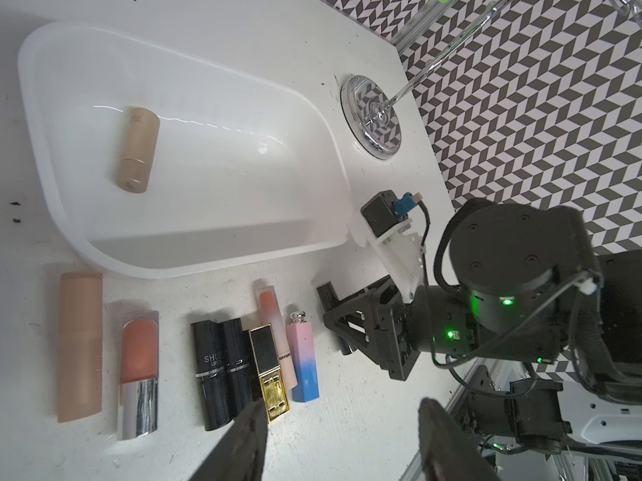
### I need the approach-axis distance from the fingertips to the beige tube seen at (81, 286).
93 millimetres

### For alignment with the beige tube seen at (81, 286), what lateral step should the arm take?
Left: 164 millimetres

